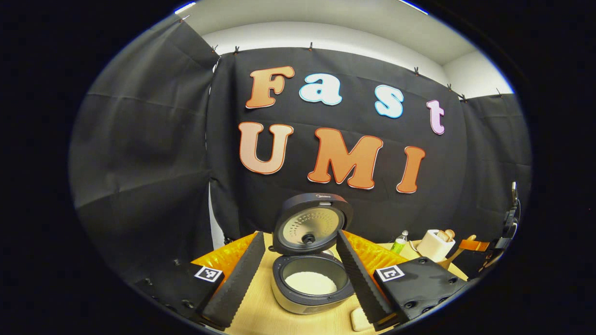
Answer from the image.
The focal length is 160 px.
<question>Is the spot at pixel <320, 85> nearer to the point the photo was taken from than the spot at pixel <292, 244>? Write 1 for yes and 0 for no.</question>
<answer>0</answer>
<question>Please estimate how far the spot at pixel <259, 135> lies from the spot at pixel <348, 131>. Use inches. Just the number.</question>
<answer>19.0</answer>
<question>Where along the depth axis is the spot at pixel <279, 106>, counting from the camera? Use inches. Just the number.</question>
<answer>31.2</answer>
<question>Estimate how far from the lens the spot at pixel <259, 135> is. Use inches. Just the number.</question>
<answer>32.7</answer>
<question>Range to the spot at pixel <402, 199>? Use inches. Just the number.</question>
<answer>29.7</answer>
<question>Quick one: depth of the spot at pixel <348, 131>? Use inches. Just the number.</question>
<answer>29.5</answer>
<question>What's the distance from my viewpoint to the spot at pixel <293, 141>? Use inches. Just the number.</question>
<answer>31.4</answer>
